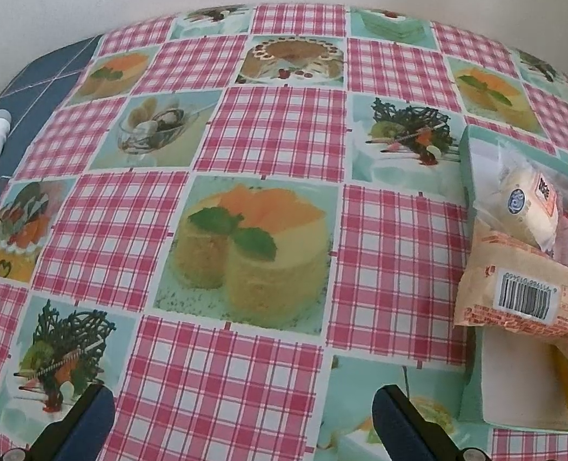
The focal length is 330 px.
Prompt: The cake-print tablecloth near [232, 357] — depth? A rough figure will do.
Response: 19 centimeters

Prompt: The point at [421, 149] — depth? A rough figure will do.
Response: 27 centimeters

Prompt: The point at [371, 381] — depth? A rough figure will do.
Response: 17 centimeters

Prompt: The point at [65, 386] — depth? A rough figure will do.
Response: 17 centimeters

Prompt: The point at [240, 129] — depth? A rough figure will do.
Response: 29 centimeters

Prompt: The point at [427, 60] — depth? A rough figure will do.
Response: 34 centimeters

